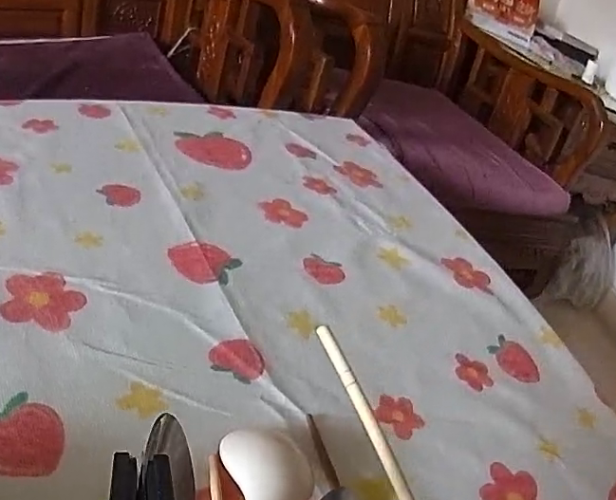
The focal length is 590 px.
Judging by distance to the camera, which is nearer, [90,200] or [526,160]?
[90,200]

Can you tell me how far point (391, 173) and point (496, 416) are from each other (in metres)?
0.348

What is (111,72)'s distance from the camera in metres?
0.957

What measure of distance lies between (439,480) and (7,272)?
1.010 feet

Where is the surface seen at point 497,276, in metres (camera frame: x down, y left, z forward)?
(0.021, -0.194, 0.569)

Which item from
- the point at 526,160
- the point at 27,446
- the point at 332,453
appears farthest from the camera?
the point at 526,160

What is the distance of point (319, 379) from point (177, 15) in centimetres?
101.5

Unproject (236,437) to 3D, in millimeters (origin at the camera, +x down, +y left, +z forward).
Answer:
(94, 34, 283)

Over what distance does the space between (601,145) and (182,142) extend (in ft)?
3.356

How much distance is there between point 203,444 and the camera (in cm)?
29.3

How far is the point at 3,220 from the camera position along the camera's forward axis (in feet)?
1.272

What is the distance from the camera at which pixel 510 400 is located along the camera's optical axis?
420 mm

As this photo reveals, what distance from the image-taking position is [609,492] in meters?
0.378

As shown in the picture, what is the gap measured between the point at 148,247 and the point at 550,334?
1.230 feet

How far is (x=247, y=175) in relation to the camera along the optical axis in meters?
0.555

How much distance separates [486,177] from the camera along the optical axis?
41.86 inches

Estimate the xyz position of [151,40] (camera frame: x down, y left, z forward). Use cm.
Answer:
(-44.4, 30.1, 113.4)

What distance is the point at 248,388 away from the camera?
13.31 inches

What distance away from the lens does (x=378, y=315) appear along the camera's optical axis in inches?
17.42

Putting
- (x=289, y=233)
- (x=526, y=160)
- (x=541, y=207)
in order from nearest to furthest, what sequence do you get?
(x=289, y=233) → (x=541, y=207) → (x=526, y=160)

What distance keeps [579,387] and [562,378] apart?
2.1cm

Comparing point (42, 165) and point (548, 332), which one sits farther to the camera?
point (548, 332)

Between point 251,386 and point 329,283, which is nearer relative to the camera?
point 251,386
